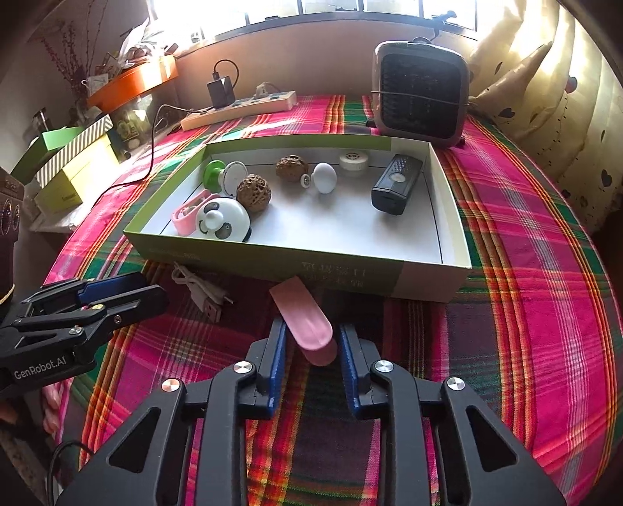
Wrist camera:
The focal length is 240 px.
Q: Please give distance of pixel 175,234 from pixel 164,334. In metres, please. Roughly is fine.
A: Around 0.10 metres, point to point.
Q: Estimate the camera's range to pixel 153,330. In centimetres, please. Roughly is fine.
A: Pixel 153,330 sits about 14 centimetres away.
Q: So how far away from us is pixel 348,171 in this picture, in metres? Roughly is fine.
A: Roughly 0.21 metres from the viewpoint.
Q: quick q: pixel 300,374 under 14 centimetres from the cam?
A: yes
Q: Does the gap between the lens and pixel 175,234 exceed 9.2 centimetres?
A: yes
